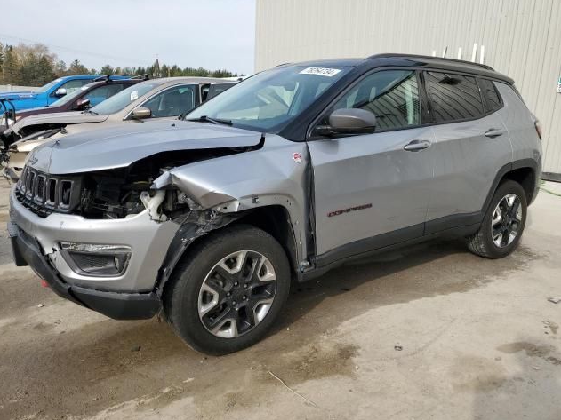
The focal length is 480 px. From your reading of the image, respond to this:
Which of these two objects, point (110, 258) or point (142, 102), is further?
point (142, 102)

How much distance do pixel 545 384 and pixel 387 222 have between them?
1.43m

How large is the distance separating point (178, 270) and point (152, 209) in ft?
1.27

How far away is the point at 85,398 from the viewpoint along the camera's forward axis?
8.55 ft

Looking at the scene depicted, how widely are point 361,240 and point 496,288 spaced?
59.7 inches

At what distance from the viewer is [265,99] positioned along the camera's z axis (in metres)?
3.67

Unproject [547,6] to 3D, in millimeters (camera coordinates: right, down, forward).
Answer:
(4963, -3789, 8838)

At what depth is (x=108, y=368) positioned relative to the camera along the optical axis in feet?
9.50

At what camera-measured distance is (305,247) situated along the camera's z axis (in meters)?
3.14

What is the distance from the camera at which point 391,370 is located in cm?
285

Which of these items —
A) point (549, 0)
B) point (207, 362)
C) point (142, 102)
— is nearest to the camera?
point (207, 362)

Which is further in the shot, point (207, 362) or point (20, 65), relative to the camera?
point (20, 65)

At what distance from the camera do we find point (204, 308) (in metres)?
2.79

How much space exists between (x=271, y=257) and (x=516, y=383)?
62.9 inches

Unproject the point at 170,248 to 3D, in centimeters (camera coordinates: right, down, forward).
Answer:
(-60, 21, 261)

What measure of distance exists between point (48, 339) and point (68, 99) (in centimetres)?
667

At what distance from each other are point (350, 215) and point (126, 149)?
1538mm

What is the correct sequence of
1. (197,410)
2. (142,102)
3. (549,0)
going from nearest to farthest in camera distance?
(197,410) → (142,102) → (549,0)

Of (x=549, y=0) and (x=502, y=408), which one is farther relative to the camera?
(x=549, y=0)

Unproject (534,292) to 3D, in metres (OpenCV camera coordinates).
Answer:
(2.16, 0.70, 4.04)

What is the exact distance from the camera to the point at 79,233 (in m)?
2.52

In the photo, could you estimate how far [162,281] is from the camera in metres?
2.61

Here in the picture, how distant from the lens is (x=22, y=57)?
62.3 meters
